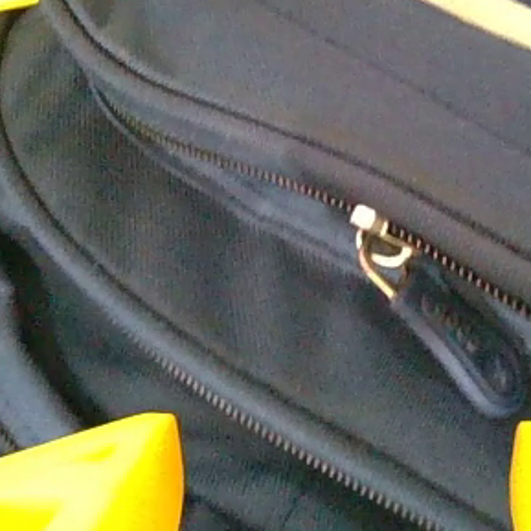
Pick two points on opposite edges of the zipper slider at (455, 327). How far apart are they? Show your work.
Actual size ≈ 4.4 cm
Endpoints: (356, 207), (521, 407)
Size in pixels = √((521 − 356)² + (407 − 207)²) = 259 px
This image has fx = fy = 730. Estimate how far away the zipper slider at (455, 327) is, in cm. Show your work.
Distance = focal length × actual size / size in pixels = 730 × 4.4 / 259 = 12.4 cm
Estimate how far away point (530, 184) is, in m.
0.129
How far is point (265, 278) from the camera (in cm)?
14.3
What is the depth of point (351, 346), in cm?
13.5
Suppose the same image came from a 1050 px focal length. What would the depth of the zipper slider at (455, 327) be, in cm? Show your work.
Distance = focal length × actual size / size in pixels = 1050 × 4.4 / 259 = 17.8 cm
